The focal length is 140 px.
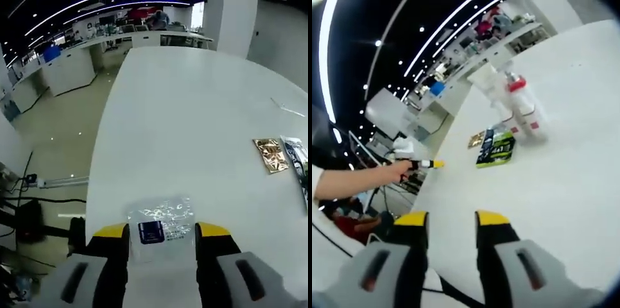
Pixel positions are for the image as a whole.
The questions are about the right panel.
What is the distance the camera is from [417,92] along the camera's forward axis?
4.709 metres

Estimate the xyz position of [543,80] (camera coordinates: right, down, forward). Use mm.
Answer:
(287, -262, 372)

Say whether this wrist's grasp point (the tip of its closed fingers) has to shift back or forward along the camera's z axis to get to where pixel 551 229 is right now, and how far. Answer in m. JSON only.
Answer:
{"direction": "forward", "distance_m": 0.021}

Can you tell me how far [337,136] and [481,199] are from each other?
4.534 meters

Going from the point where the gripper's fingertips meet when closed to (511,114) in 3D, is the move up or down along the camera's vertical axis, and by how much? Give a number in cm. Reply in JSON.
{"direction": "up", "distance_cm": 13.2}

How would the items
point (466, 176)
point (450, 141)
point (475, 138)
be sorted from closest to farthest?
1. point (466, 176)
2. point (475, 138)
3. point (450, 141)

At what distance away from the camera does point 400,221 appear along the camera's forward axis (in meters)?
0.083

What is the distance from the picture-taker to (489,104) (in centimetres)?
57.3

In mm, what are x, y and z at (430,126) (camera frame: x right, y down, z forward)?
(-1029, -818, 3764)

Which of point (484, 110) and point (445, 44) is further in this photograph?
point (445, 44)

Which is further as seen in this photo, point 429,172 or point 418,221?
point 429,172

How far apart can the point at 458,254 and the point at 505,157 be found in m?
0.248

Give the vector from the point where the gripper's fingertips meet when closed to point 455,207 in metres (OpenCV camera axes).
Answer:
(-0.024, 0.089, 0.209)

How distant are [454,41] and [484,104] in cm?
578.9

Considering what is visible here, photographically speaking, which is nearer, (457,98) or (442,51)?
(457,98)

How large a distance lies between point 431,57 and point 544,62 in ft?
19.318

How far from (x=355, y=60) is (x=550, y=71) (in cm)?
349.5

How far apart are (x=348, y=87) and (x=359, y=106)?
1.326 metres

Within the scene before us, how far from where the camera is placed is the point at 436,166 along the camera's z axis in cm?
51.8

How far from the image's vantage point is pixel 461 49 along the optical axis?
4357 mm

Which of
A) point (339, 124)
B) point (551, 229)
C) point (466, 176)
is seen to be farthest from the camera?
point (339, 124)

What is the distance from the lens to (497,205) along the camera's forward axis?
10.06 inches

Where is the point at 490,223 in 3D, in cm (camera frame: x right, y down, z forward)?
(1.9, 5.2, 9.0)

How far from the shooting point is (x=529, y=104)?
0.207 metres

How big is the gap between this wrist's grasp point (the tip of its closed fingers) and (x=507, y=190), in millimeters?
160

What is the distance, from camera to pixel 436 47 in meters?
4.435

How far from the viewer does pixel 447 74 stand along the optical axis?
195.06 inches
